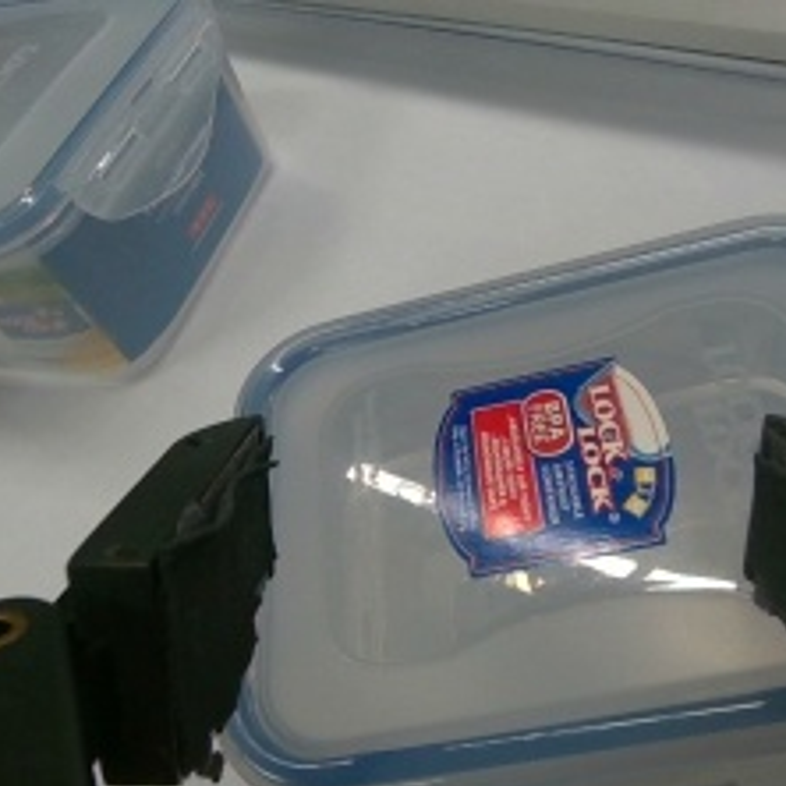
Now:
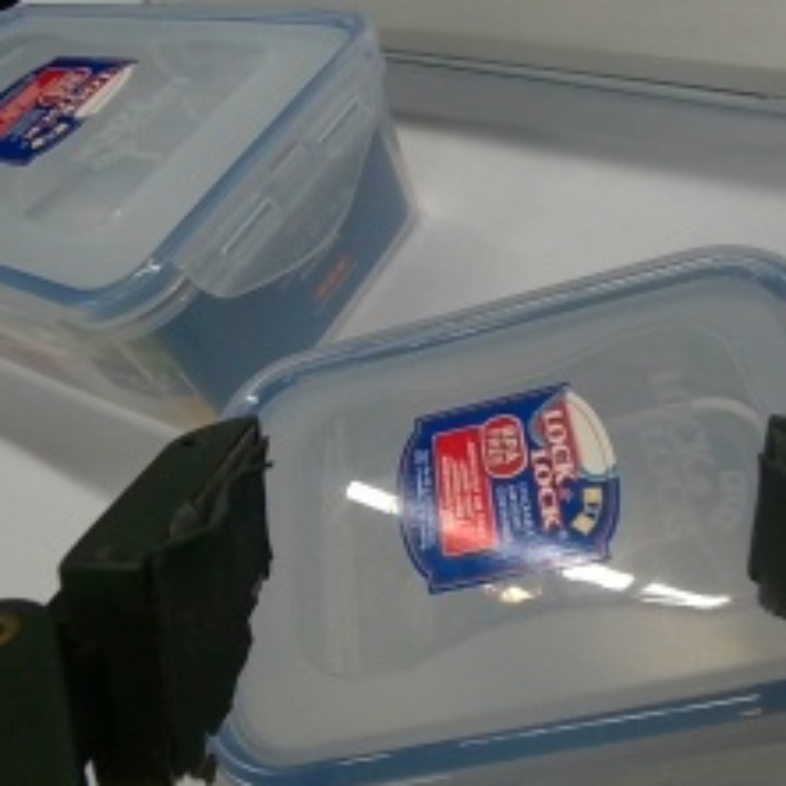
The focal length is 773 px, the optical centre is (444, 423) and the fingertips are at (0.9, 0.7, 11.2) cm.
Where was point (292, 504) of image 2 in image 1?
[315, 485]
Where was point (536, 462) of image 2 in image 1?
[583, 439]
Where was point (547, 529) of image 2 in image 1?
[596, 511]
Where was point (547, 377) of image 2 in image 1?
[590, 351]
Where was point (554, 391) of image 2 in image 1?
[598, 366]
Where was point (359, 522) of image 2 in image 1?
[390, 502]
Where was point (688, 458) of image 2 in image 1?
[747, 437]
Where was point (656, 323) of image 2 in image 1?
[708, 296]
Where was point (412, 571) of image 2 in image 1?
[451, 554]
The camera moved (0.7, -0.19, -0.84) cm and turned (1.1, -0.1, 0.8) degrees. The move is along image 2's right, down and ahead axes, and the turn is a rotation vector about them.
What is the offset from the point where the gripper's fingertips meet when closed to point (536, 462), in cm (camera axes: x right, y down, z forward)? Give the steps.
In image 1: (583, 439)
Lens distortion: small
Without the rotation = (583, 439) rotated by (-1.1, 0.1, -0.8) degrees = (585, 452)
Shift in x = 585 - 536 = 49 px
Pixels from centre = 585 - 444 = 141 px
Depth = (focal length * move right - pixels from centre * move ahead) / shift = (773 * 0.7 - 141 * (-0.84)) / 49 = (541.1 - (-118.44)) / 49 = 659.54 / 49 = 13.5 cm
Right of the camera = (x - centre x) * depth / focal length = (536 - 444) * 13.5 / 773 = 1.6 cm
Down from the camera = (y - centre y) * depth / focal length = (462 - 423) * 13.5 / 773 = 0.7 cm
From the fingertips = (right, down, depth) - fingertips = (1.6, 0.7, 13.5) - (0.9, 0.7, 11.2) = (0.7, 0.0, 2.3) cm
Would the fingertips close on that exact spot? no
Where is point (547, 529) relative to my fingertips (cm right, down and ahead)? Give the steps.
In image 1: (596, 511)
Lens distortion: small
Without the rotation = (596, 511) rotated by (-1.1, 0.1, -0.8) degrees = (599, 524)
Shift in x = 599 - 547 = 52 px
Pixels from centre = 599 - 444 = 155 px
Depth = (focal length * move right - pixels from centre * move ahead) / shift = (773 * 0.7 - 155 * (-0.84)) / 52 = (541.1 - (-130.2)) / 52 = 671.3 / 52 = 12.9 cm
Right of the camera = (x - centre x) * depth / focal length = (547 - 444) * 12.9 / 773 = 1.7 cm
Down from the camera = (y - centre y) * depth / focal length = (529 - 423) * 12.9 / 773 = 1.8 cm
From the fingertips = (right, down, depth) - fingertips = (1.7, 1.8, 12.9) - (0.9, 0.7, 11.2) = (0.8, 1.1, 1.7) cm
Would the fingertips close on that exact spot? maybe
